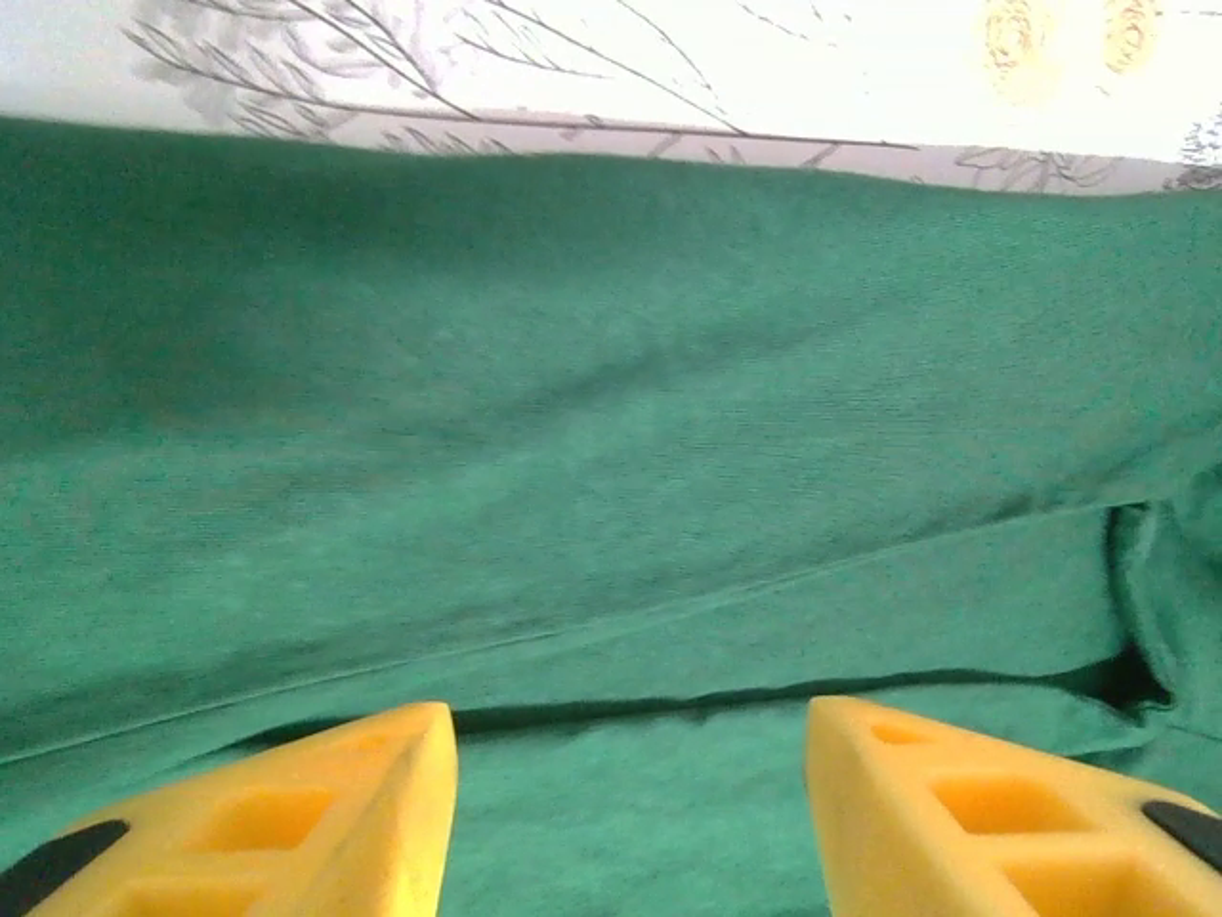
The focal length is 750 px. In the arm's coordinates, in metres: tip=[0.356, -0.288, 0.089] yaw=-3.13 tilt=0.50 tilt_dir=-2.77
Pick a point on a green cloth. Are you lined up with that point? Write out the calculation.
Green cloth: at (573, 421)
Going straight down, the gripper lands at: (478, 548)
Error right in the image ~ 0.022 m
Error up in the image ~ 0.024 m
Image right, in the arm's axes = (cos(yaw), sin(yaw)) = (cos(-3.13), sin(-3.13)) = (-1.000, -0.012)
Image up, in the arm's axes = (-sin(yaw), cos(yaw)) = (0.012, -1.000)
Move = error right * image right + error up * image up = 0.022 * (-1.000, -0.012) + 0.024 * (0.012, -1.000) = (-0.022, -0.024) m
New position = tip + move = (0.356, -0.288) + (-0.022, -0.024) = (0.334, -0.312) m
Distance to move = sqrt((-0.022)**2 + (-0.024)**2) = 0.033 m
Lined up (within 0.02 m)? 0.033 >= 0.02, so no
